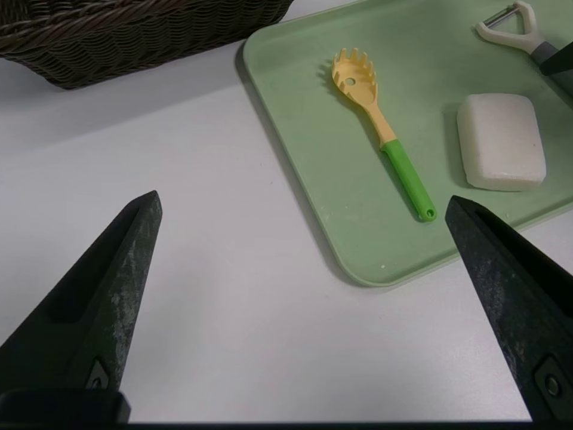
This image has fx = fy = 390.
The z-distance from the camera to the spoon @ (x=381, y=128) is 34 centimetres.
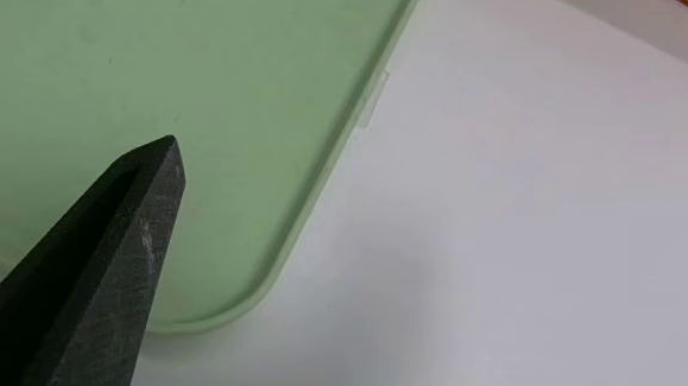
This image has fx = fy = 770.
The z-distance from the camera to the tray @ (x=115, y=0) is 29 centimetres.
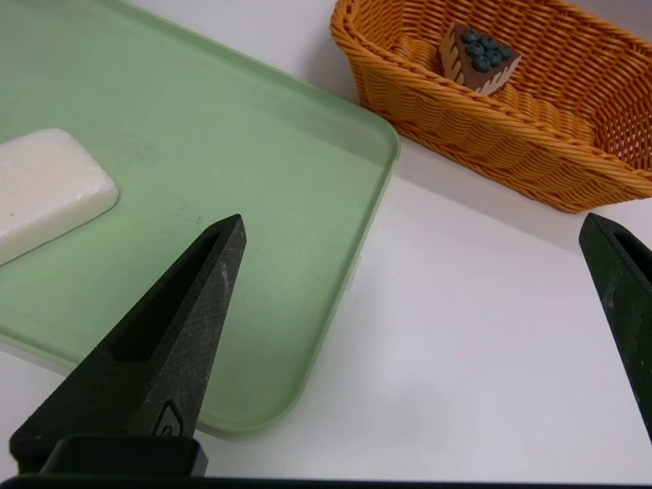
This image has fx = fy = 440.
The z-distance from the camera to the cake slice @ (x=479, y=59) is 35 centimetres.
